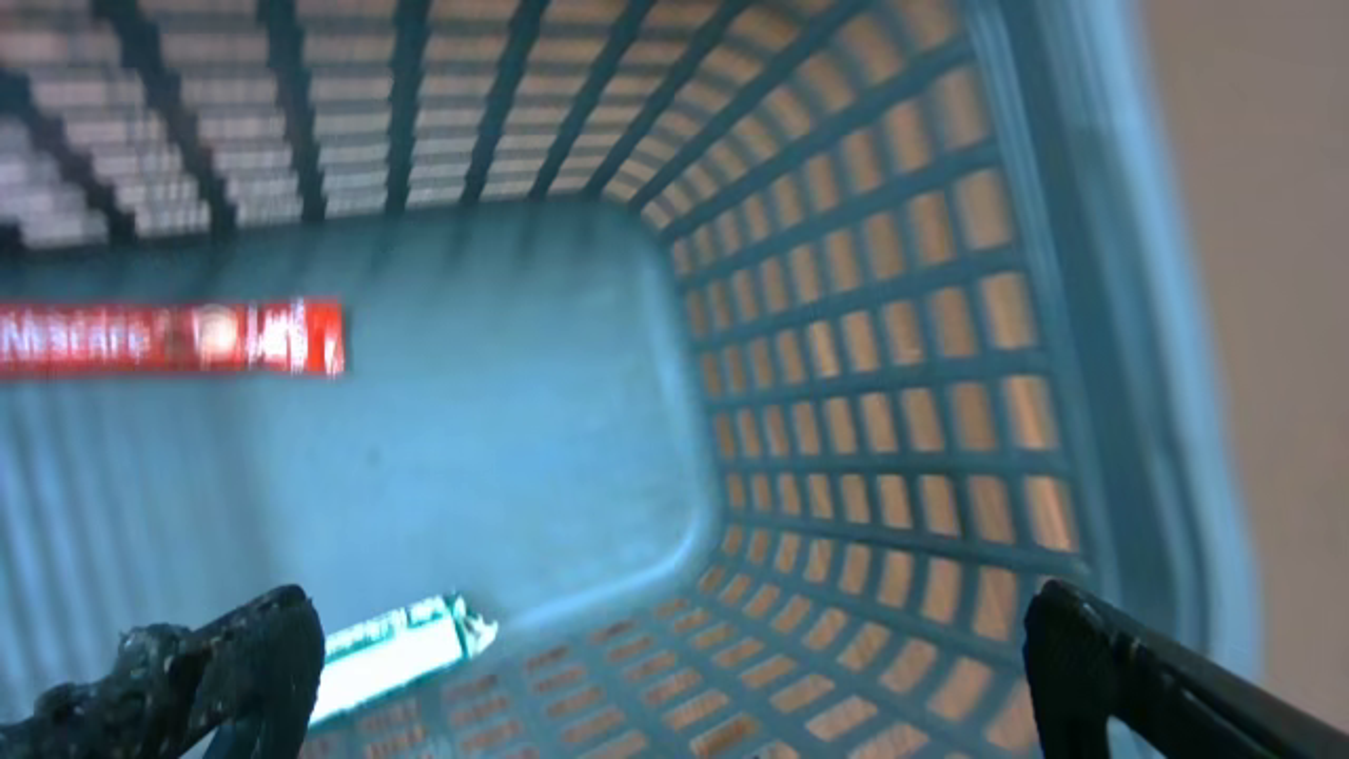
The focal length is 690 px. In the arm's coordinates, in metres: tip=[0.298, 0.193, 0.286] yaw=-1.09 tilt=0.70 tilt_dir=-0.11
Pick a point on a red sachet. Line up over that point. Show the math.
Red sachet: pixel (64, 340)
Going straight down, the gripper lands at: (442, 502)
Error right in the image ≈ -0.152 m
Error up in the image ≈ 0.068 m
Image right, in the arm's axes = (cos(yaw), sin(yaw)) = (cos(-1.09), sin(-1.09)) = (0.462, -0.887)
Image up, in the arm's axes = (-sin(yaw), cos(yaw)) = (0.887, 0.462)
Move = error right × image right + error up × image up = -0.152 × (0.462, -0.887) + 0.068 × (0.887, 0.462) = (-0.010, 0.166) m
New position = tip + move = (0.298, 0.193) + (-0.010, 0.166) = (0.288, 0.359) m
Distance to move = √((-0.010)² + 0.166²) = 0.166 m
Lined up before moving (within 0.02 m)? 0.166 ≥ 0.02, so no
